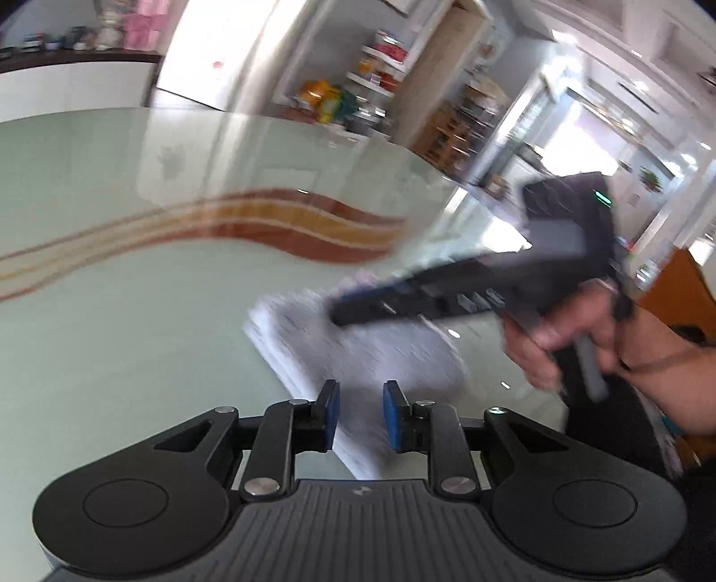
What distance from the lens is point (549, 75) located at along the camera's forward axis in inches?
123.66

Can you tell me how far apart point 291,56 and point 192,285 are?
231.3 cm

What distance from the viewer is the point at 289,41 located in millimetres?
1621

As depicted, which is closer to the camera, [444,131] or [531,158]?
[444,131]

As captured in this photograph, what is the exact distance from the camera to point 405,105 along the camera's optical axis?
318.6cm

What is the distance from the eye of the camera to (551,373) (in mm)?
191

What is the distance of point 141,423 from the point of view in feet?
0.388

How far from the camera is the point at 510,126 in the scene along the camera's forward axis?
3.592m

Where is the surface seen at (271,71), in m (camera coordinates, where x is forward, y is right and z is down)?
(1.740, -0.579, -1.588)

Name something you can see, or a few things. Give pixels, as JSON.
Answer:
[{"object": "glass table", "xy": [134, 313]}, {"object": "grey towel", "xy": [358, 358]}]

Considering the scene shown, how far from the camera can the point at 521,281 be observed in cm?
15.5

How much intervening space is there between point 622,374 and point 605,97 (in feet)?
17.737

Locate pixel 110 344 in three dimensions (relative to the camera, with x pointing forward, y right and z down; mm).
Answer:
(133, -124, 16)

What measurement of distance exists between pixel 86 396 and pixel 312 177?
36.5cm

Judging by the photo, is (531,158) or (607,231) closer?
(607,231)

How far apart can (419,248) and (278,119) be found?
410 millimetres

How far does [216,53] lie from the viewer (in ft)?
5.742

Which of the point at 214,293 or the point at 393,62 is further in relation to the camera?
the point at 393,62
